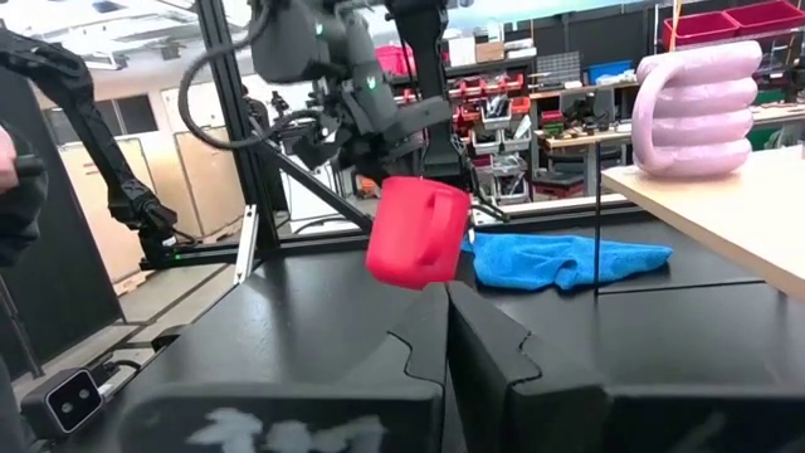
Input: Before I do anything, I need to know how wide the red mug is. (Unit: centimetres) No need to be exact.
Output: ~8 centimeters
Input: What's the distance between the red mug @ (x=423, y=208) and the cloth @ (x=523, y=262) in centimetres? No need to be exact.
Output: ~28 centimeters
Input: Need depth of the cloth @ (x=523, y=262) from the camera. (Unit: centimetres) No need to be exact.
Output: ~57 centimeters
